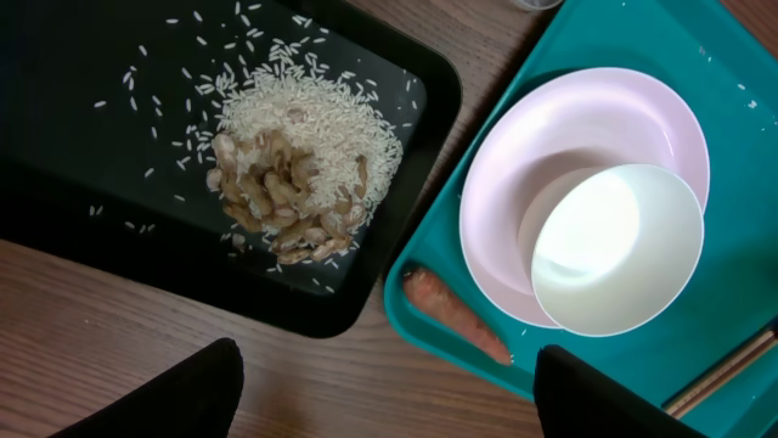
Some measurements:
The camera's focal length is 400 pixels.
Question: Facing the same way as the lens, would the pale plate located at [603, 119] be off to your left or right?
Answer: right

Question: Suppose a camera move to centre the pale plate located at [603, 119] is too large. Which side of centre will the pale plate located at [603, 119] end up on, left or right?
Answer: left

